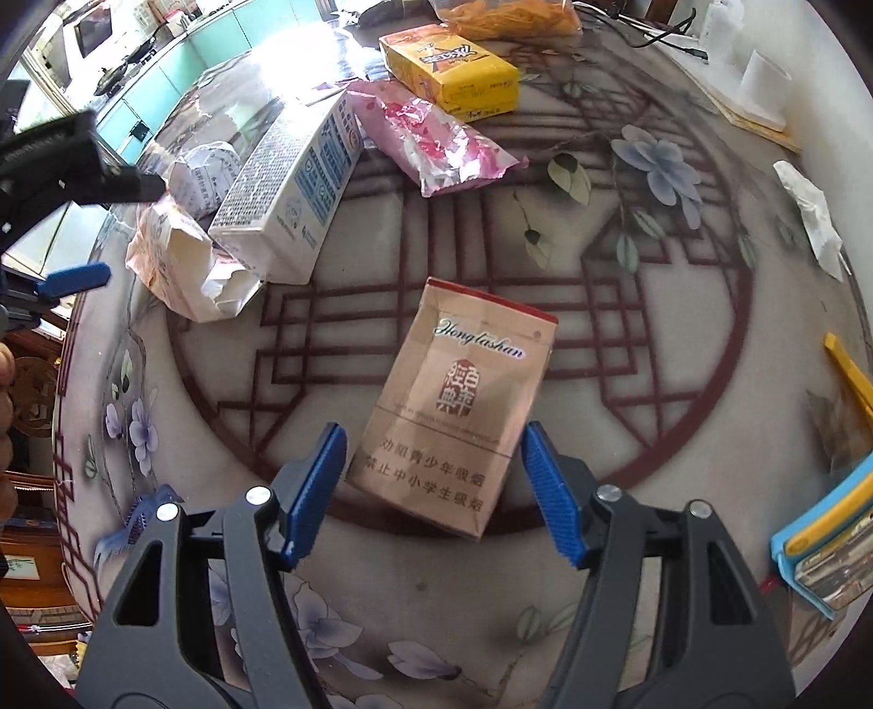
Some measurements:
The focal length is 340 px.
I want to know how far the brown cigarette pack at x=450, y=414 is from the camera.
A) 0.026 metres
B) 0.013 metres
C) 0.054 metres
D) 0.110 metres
D
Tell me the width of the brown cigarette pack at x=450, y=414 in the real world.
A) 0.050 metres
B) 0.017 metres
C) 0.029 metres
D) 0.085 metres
A
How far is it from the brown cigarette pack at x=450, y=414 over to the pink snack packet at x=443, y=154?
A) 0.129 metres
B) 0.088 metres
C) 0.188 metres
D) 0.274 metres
A
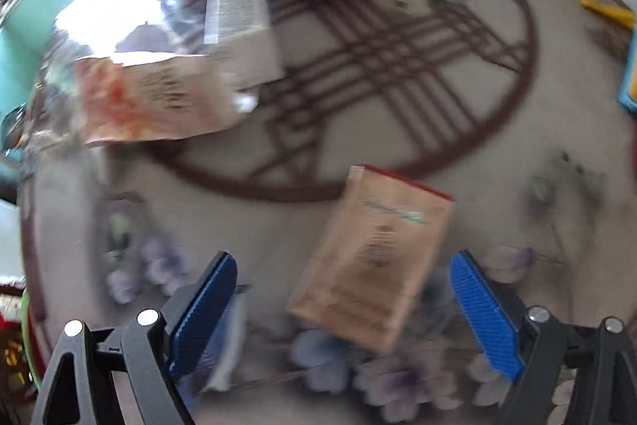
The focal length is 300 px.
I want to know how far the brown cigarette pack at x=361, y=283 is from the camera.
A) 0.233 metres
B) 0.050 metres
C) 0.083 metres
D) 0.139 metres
D
